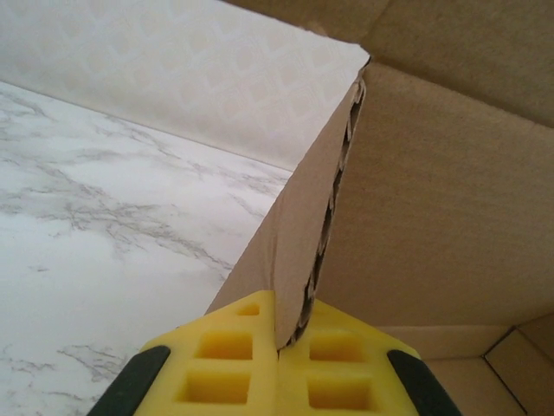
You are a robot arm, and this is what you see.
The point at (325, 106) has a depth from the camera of 48.6cm.
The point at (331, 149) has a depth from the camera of 7.5cm.
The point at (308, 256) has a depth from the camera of 6.8cm.
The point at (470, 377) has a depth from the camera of 25.6cm.
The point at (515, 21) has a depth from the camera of 6.3cm.
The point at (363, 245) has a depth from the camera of 12.6cm.
